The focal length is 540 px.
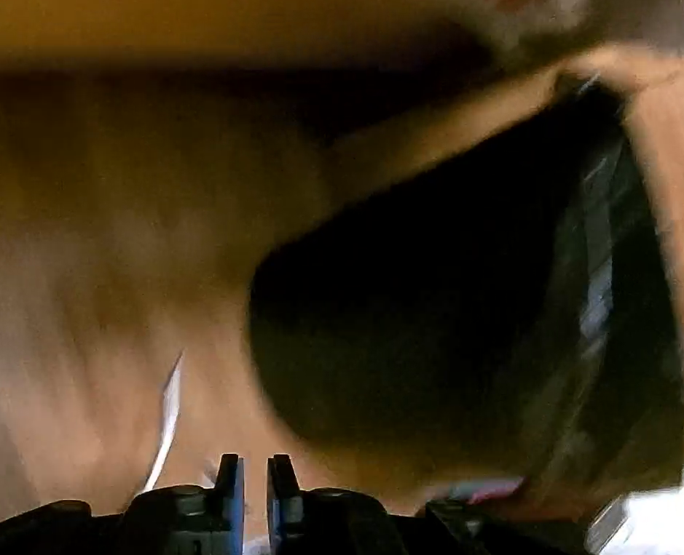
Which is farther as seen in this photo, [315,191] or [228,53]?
[315,191]

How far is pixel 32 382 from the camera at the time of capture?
25.5 cm

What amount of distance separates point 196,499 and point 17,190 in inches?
9.95

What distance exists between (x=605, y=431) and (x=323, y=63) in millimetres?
301

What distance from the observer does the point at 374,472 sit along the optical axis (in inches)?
21.56

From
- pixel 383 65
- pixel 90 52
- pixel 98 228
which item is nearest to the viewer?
pixel 90 52

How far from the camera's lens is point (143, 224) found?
35.4 cm

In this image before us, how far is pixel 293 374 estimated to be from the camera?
40.0 centimetres

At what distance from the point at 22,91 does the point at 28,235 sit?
3.84 inches

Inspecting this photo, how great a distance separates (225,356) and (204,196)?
0.416ft

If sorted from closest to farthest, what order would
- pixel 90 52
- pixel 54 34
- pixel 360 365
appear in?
pixel 54 34 < pixel 90 52 < pixel 360 365

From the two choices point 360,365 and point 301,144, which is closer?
point 360,365

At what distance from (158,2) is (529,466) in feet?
1.015

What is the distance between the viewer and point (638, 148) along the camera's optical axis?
0.257 meters

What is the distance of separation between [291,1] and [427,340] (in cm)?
20.7

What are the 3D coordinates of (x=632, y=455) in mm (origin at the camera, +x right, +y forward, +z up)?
(171, 268, -95)

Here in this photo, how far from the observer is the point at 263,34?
0.267m

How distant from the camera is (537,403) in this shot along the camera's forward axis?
27.2cm

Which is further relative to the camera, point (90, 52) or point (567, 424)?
point (567, 424)

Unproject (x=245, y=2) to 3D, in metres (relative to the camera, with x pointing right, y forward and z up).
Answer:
(-0.037, 0.215, 0.122)

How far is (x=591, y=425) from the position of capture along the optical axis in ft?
0.882

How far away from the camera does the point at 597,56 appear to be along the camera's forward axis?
0.468m

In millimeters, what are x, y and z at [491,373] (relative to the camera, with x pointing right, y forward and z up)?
(86, 299, -53)
